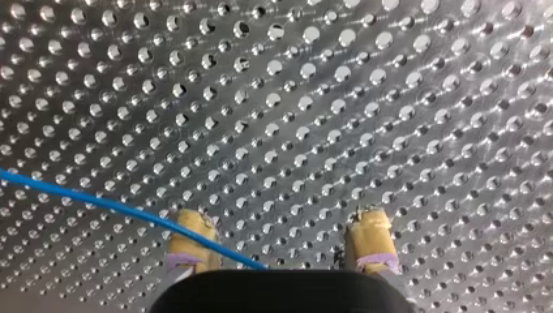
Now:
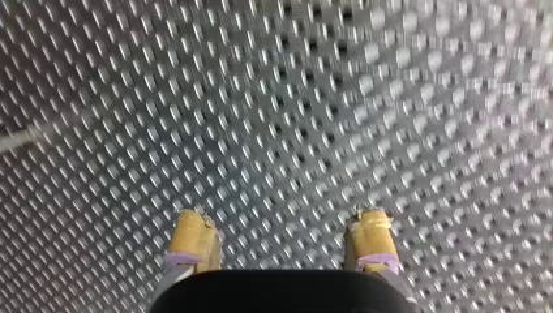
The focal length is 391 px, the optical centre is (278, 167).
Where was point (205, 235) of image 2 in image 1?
moved
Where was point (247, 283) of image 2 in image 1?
on the gripper
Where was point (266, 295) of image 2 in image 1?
on the gripper
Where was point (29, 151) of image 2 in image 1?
out of view
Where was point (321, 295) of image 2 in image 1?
on the gripper
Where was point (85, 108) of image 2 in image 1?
out of view
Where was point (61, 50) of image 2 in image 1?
out of view
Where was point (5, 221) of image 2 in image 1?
out of view
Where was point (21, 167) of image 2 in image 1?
out of view
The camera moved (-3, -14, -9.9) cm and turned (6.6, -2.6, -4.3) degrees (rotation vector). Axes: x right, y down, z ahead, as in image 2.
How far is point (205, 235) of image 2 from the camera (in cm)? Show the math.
Same point in image 1: it moved, so can't triangulate
Estimated depth ~ 12.3 cm
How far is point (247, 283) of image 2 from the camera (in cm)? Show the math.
Same point in image 1: it moves with the camera, so can't triangulate
Estimated depth ~ 8.2 cm
